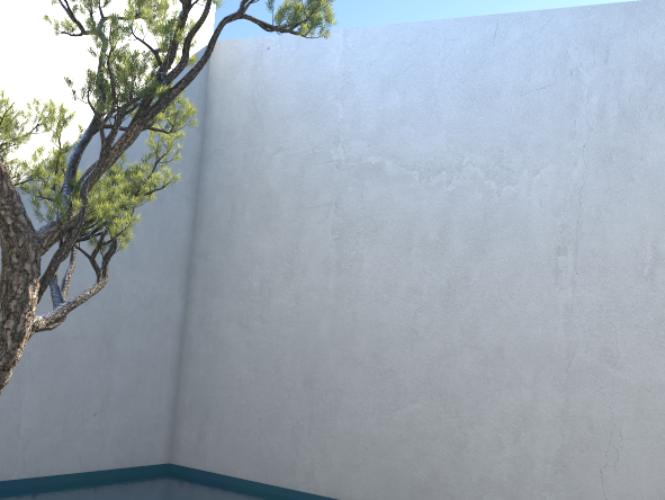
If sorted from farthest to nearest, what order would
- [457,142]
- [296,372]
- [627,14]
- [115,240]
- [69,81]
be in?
[296,372] → [457,142] → [627,14] → [115,240] → [69,81]

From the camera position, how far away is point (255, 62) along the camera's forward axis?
631 cm

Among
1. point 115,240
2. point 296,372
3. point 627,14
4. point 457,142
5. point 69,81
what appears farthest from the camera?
point 296,372

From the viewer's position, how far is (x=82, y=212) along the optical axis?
10.5 feet

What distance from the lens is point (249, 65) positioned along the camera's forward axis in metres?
6.34

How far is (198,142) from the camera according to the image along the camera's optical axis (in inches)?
254

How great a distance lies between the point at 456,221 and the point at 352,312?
81cm

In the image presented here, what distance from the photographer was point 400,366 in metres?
5.54

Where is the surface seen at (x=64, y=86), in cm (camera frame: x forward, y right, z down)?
(547, -148, -90)

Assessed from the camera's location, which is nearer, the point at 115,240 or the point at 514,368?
the point at 115,240

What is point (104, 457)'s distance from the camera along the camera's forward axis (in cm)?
584

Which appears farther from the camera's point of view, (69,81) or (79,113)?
(79,113)

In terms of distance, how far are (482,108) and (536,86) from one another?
0.32 m

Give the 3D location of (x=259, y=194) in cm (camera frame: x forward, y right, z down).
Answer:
(619, -46, -35)

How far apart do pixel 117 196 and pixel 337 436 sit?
2.75 metres

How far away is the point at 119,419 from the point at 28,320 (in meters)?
3.02

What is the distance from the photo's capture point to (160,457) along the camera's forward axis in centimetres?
626

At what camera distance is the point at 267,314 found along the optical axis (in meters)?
6.06

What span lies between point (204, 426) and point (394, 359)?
142cm

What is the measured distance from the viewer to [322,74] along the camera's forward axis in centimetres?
603

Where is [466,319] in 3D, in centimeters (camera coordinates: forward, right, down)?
(536, 72, 37)

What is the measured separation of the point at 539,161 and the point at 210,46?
241cm

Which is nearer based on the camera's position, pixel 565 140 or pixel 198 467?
pixel 565 140
